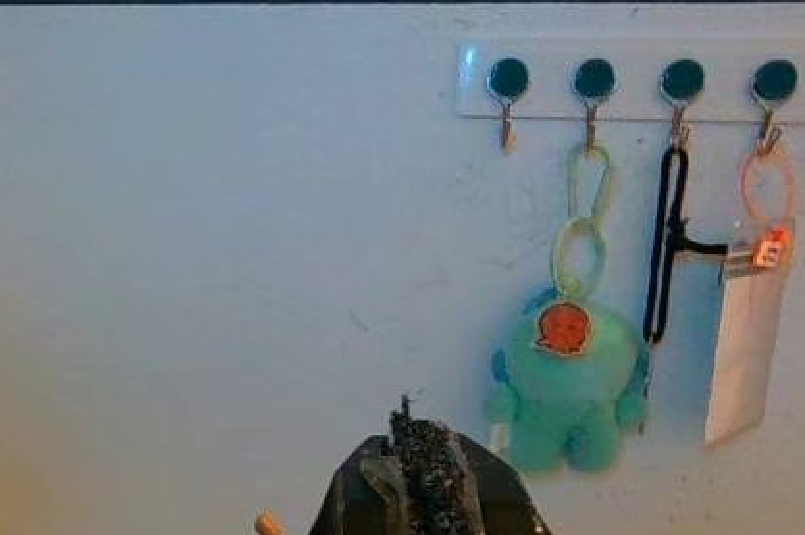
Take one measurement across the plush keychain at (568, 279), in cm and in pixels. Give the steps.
Real size ~ 13.8 cm
Opposite edges: (568, 156), (568, 464)
Size in pixels = 464 - 156 = 308 px
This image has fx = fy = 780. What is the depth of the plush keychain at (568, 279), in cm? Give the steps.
Distance from the camera = focal length * real size / size in pixels = 780 * 13.8 / 308 = 34.9 cm
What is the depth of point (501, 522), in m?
0.085
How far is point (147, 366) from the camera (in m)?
0.410
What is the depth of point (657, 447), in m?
0.355
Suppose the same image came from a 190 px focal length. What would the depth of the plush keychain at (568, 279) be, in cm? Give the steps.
Distance from the camera = focal length * real size / size in pixels = 190 * 13.8 / 308 = 8.5 cm
